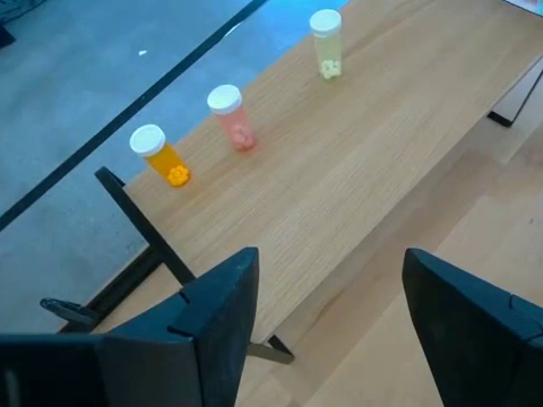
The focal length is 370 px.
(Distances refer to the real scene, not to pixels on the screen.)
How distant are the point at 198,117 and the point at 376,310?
1.42 meters

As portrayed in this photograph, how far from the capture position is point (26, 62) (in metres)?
2.12

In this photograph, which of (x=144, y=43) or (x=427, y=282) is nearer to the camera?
(x=427, y=282)

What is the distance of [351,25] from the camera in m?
0.38

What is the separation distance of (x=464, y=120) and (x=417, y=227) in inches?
6.09

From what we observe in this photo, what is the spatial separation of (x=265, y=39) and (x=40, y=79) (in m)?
1.24

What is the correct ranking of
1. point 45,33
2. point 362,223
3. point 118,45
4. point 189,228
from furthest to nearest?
point 45,33 → point 118,45 → point 189,228 → point 362,223

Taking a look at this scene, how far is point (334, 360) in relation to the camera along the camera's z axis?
1.259ft

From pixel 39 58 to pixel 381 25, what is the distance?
7.626 ft

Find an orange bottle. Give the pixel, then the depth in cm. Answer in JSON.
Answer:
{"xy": [163, 156], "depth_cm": 30.7}

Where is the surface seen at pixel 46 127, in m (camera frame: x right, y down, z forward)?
(-1.092, -0.372, 1.855)

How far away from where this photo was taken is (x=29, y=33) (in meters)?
2.24

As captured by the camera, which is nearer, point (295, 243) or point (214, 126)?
point (295, 243)

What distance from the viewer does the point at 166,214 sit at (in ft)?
1.08

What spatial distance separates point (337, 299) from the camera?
1.347ft

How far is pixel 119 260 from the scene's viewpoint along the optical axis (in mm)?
1422

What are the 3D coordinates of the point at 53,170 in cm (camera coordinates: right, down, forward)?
(-98.0, -15.0, 171.4)

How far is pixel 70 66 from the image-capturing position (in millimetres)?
2022
